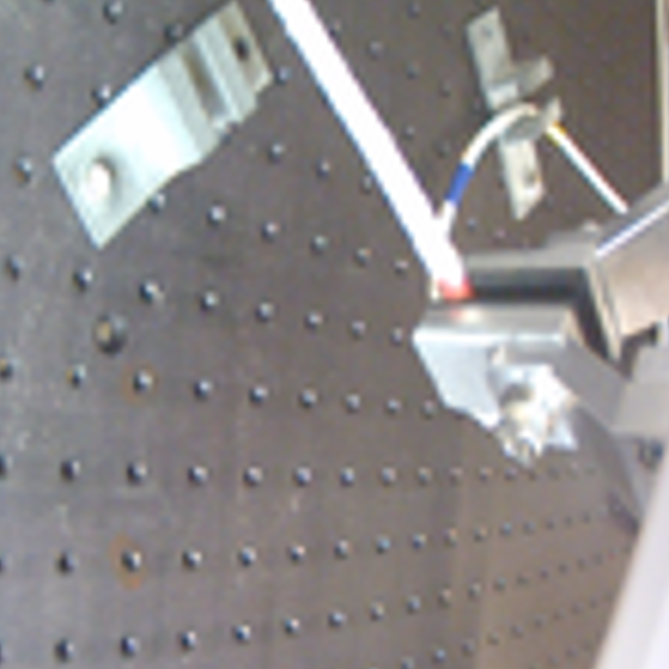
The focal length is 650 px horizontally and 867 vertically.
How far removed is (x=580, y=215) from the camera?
40.0cm

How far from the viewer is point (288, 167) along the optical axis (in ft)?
0.85

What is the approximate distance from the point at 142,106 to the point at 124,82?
0.01 m

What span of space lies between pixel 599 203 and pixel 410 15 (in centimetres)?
19.1

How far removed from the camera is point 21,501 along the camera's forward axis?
0.638ft

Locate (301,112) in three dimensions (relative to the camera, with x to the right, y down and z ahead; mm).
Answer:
(-14, -69, 261)

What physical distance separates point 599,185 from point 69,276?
335mm

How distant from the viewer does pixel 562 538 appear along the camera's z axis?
394 millimetres

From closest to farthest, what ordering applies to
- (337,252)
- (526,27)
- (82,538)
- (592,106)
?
1. (82,538)
2. (337,252)
3. (526,27)
4. (592,106)

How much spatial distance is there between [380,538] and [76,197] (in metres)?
0.18

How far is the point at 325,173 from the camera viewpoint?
0.891ft

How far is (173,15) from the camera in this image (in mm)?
224

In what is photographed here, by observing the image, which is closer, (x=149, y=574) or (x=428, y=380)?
(x=149, y=574)

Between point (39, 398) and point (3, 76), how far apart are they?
0.266 ft

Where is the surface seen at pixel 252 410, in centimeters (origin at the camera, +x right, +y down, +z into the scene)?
(-3.2, 2.2, 24.9)

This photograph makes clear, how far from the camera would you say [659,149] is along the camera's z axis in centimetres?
48.8

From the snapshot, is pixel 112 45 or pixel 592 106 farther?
pixel 592 106

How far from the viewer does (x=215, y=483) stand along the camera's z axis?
0.788 ft

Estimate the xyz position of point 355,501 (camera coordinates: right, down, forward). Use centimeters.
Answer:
(1.0, 5.6, 28.4)

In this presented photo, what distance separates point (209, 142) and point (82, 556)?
11.5cm

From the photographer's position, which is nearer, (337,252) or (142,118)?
(142,118)

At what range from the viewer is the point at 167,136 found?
212 mm

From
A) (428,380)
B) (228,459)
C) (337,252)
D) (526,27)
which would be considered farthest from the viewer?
(526,27)
